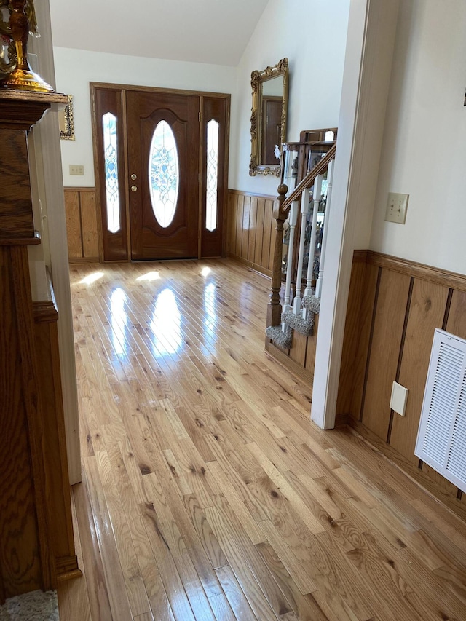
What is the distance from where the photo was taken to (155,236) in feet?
19.1

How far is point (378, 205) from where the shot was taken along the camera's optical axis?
2084 millimetres

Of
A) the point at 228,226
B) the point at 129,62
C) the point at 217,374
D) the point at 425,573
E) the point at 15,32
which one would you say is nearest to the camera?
the point at 15,32

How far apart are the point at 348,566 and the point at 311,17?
427cm

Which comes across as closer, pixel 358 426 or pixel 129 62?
pixel 358 426

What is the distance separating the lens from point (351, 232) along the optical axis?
211 centimetres

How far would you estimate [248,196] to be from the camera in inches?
217

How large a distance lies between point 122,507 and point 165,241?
14.6ft

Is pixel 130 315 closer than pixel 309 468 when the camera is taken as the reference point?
No

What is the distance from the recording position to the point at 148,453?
2.13 meters

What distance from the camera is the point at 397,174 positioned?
196 centimetres

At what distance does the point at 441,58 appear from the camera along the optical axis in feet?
5.62

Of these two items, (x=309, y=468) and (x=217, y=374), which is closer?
(x=309, y=468)

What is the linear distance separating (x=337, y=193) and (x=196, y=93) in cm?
407

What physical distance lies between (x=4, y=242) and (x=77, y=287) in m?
3.75

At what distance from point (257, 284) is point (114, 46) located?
9.76 ft

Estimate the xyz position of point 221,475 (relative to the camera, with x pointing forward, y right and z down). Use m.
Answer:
(2.01, -0.05, 0.70)

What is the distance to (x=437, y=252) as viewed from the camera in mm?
1809

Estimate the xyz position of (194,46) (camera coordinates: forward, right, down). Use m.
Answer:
(5.24, -0.43, -2.94)

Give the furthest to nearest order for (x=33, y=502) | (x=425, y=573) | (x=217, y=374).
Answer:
(x=217, y=374) → (x=425, y=573) → (x=33, y=502)

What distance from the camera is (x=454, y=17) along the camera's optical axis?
1644mm

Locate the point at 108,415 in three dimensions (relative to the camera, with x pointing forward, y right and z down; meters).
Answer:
(2.44, -0.65, 0.54)

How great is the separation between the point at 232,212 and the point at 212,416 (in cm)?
400
